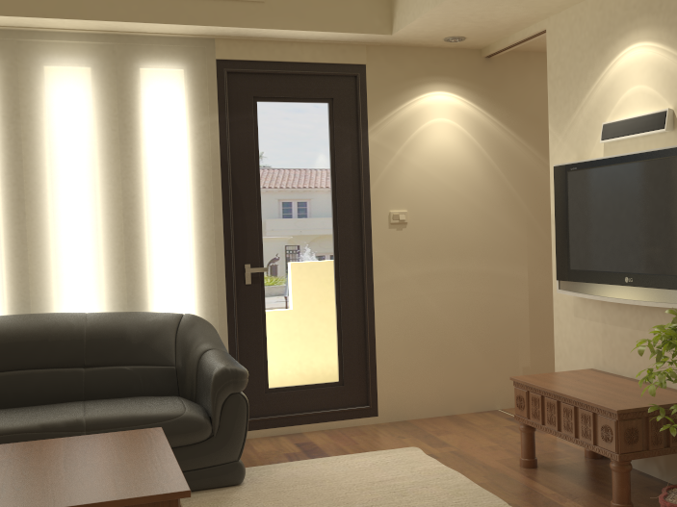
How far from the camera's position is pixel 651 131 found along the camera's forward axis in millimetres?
4203

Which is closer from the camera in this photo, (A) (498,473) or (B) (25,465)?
(B) (25,465)

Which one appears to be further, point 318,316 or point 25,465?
point 318,316

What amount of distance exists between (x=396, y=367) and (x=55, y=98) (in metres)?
2.79

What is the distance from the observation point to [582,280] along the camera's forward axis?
4.73 metres

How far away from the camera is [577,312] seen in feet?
16.4

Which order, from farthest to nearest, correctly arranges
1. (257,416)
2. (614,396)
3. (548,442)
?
1. (257,416)
2. (548,442)
3. (614,396)

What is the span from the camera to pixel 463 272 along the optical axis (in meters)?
6.06

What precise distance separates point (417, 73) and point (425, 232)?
1104 millimetres

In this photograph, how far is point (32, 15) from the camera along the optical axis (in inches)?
194

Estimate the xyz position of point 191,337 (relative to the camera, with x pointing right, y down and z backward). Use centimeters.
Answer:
(-87, 50, -514)

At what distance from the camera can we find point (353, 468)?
480 centimetres

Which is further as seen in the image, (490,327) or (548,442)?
(490,327)

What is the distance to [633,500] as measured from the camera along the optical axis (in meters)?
3.99

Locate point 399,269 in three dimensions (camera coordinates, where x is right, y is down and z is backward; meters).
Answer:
(0.42, 0.11, -5.91)

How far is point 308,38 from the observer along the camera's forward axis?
5.59 meters

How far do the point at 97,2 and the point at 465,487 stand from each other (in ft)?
11.2

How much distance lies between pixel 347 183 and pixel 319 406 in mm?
1527

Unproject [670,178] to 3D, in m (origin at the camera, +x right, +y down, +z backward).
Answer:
(1.58, -0.36, -3.97)

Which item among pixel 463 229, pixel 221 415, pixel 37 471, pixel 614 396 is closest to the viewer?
pixel 37 471

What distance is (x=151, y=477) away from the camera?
3079 mm

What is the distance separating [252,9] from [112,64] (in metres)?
0.92

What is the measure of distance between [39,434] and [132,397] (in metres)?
0.63
